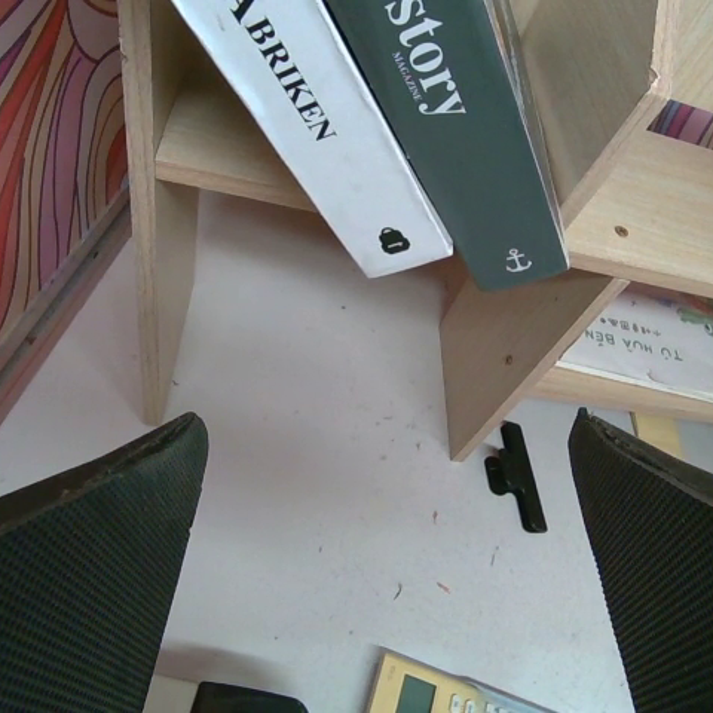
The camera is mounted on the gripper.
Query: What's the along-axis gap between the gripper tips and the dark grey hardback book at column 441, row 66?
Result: about 9 cm
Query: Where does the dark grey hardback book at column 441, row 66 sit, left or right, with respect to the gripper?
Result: right
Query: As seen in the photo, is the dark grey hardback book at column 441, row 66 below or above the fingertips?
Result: above
